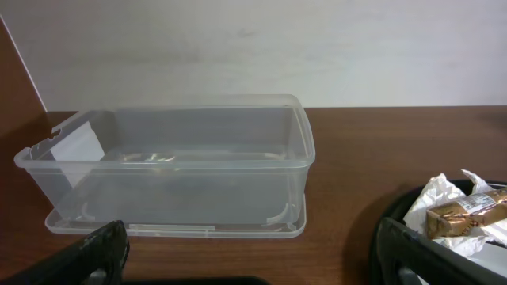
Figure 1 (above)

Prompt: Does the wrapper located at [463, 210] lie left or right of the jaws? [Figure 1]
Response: Right

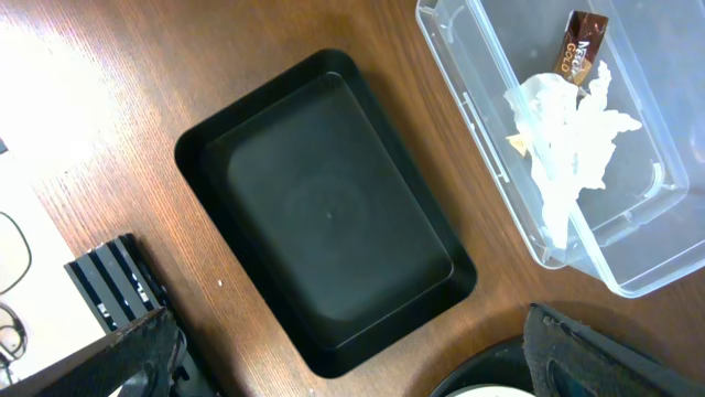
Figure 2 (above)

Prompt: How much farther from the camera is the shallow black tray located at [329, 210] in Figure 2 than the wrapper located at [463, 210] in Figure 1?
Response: 9.3 cm

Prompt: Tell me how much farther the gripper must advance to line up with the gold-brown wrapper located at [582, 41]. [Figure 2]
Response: ~32.0 cm

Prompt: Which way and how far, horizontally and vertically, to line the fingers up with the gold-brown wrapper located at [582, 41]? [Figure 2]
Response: 23.0 cm right, 5.8 cm up

